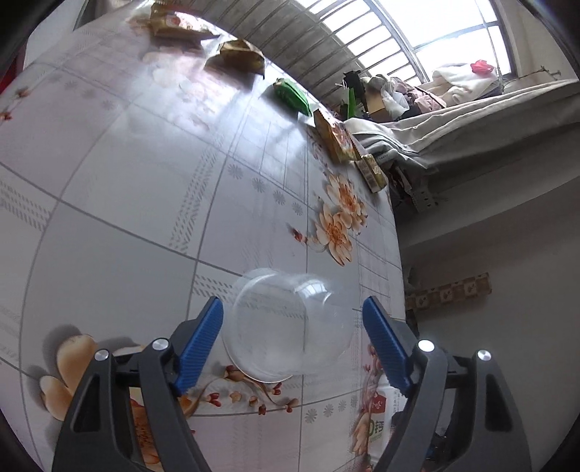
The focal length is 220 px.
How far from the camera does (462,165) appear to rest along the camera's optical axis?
96.0 cm

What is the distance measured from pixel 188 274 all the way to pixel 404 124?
1.276 metres

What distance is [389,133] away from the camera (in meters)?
0.900

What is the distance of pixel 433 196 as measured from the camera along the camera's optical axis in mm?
1063

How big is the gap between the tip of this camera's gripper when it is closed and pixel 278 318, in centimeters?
3.8

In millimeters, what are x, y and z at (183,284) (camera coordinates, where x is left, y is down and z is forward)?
(62, 23, 119)

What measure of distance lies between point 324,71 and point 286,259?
6.476 ft

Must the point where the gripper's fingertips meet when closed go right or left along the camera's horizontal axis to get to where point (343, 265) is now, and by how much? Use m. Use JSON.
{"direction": "right", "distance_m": 0.061}

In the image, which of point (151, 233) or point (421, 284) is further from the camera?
point (421, 284)

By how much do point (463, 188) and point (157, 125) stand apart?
150.8 centimetres

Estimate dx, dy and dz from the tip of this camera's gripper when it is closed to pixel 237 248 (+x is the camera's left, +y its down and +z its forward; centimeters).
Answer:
(3.7, -3.2, 2.4)

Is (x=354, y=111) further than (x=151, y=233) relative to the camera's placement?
Yes

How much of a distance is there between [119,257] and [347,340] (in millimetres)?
215

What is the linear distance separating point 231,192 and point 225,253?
1.94 inches

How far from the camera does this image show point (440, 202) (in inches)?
44.90

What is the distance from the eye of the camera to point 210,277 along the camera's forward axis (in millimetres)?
132

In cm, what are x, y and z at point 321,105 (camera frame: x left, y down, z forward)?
(-6.5, -28.6, 39.3)

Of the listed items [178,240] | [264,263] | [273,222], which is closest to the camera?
[178,240]

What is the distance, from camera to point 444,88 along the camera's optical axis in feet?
3.728

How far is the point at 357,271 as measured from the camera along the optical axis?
27.1 cm

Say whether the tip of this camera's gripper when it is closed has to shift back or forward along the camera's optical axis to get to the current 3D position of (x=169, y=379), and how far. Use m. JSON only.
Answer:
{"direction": "back", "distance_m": 0.074}

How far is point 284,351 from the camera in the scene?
15.4 cm

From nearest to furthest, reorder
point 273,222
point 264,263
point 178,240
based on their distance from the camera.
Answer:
1. point 178,240
2. point 264,263
3. point 273,222

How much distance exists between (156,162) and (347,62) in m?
1.994

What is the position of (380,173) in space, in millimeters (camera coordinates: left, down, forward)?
(-178, -140, 401)

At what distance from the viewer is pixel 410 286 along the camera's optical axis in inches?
58.20

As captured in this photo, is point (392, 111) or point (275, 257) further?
point (392, 111)
